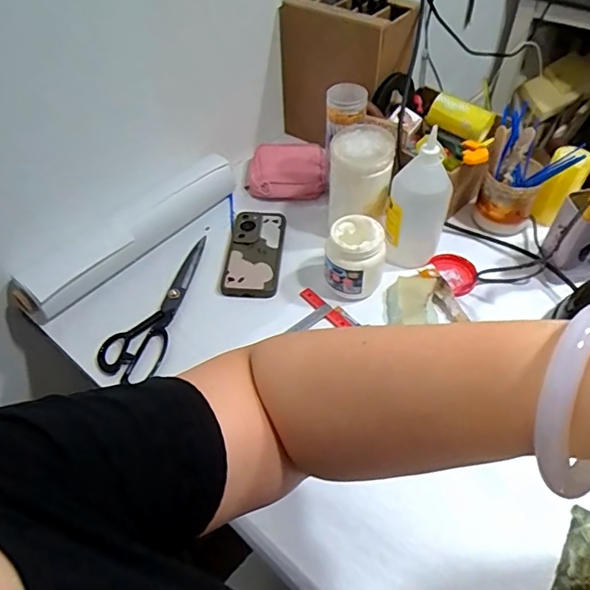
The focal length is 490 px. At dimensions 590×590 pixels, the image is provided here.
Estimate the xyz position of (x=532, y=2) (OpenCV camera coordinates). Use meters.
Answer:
(0.691, -0.850, 1.430)

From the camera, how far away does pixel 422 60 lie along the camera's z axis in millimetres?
812

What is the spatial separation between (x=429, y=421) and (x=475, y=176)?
597 millimetres

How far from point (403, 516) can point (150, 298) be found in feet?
1.62

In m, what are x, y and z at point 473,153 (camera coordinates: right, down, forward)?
(0.248, -0.197, 0.683)

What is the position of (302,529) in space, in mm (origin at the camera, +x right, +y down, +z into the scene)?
(7, 226, 474)

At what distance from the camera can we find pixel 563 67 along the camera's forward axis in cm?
158.9

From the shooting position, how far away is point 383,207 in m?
0.71

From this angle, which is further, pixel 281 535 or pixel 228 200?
pixel 228 200

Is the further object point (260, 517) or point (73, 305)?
point (73, 305)

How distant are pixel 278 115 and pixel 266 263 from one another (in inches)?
13.93

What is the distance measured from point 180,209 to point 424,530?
1.786 ft

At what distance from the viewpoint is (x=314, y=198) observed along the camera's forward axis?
2.649 feet

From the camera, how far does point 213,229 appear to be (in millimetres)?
767

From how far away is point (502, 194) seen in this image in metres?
0.70

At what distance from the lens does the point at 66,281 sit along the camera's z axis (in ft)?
2.09

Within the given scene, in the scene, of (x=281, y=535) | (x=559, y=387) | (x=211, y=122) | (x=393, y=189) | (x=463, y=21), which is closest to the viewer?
(x=559, y=387)

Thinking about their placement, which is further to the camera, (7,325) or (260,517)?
(7,325)

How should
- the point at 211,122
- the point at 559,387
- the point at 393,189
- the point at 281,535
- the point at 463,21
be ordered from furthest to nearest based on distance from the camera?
the point at 463,21
the point at 211,122
the point at 393,189
the point at 281,535
the point at 559,387

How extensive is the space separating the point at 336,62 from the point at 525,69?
3.585 feet

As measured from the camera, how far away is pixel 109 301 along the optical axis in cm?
73.0

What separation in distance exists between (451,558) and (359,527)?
0.09 meters

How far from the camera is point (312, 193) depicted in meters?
0.80
